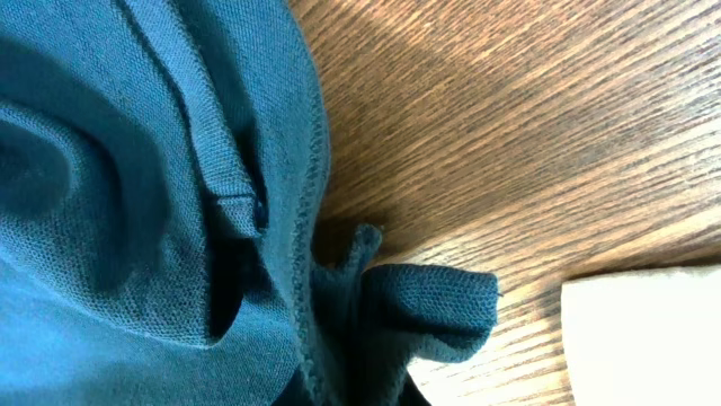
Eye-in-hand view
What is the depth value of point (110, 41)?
3.7 in

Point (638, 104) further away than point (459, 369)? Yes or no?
No

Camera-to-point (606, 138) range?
3.2 in

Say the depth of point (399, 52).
3.4 in

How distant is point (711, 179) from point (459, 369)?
3.3 in

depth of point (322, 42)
3.5 in

